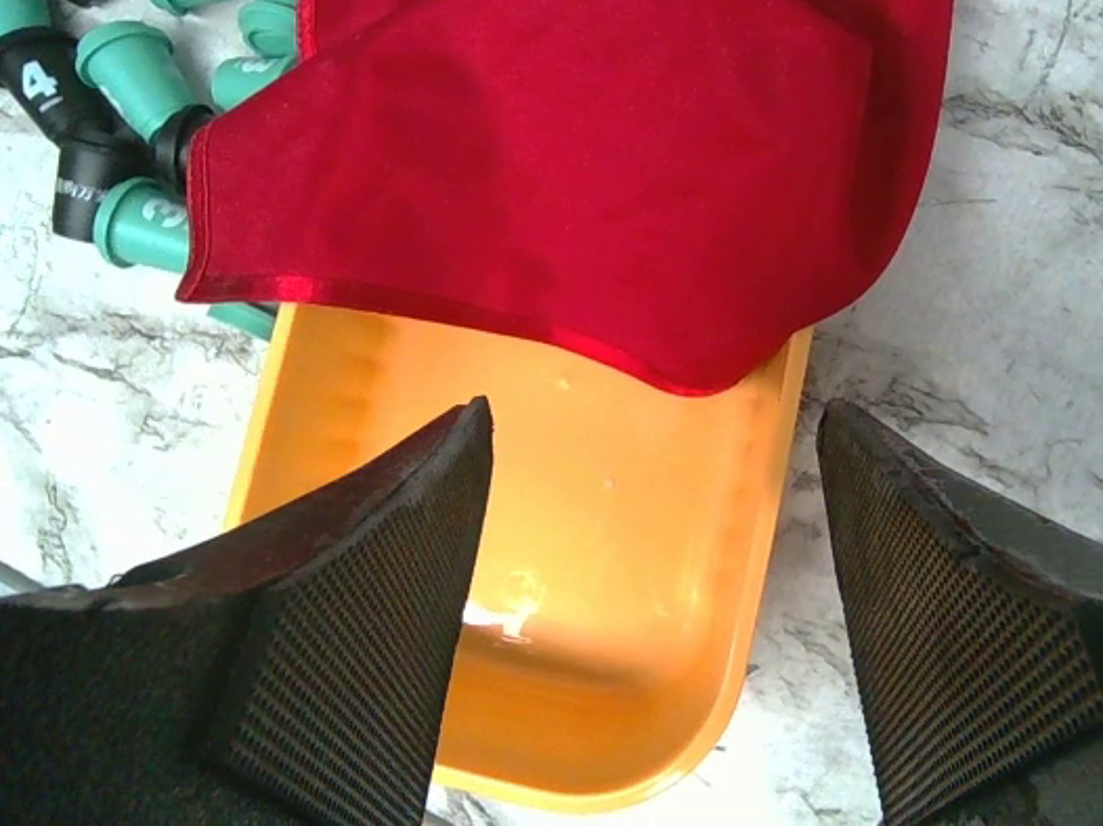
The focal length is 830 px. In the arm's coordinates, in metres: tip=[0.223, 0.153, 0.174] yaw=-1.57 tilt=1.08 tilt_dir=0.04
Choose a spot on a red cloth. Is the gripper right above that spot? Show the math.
Red cloth: at (604, 112)
Where the gripper would land: (691, 462)
Gap right in the picture ≈ -0.022 m
Gap up in the picture ≈ 0.109 m
Picture right, in the arm's axes = (cos(yaw), sin(yaw)) = (cos(-1.57), sin(-1.57)) = (0.001, -1.000)
Picture up, in the arm's axes = (-sin(yaw), cos(yaw)) = (1.000, 0.001)
Move = gap right · picture right + gap up · picture up = -0.022 · (0.001, -1.000) + 0.109 · (1.000, 0.001) = (0.109, 0.022) m
Target = tip + move = (0.223, 0.153) + (0.109, 0.022) = (0.332, 0.175) m
Distance to move = √(0.109² + 0.022²) = 0.111 m
Lined up (within 0.02 m)? 0.111 ≥ 0.02, so no
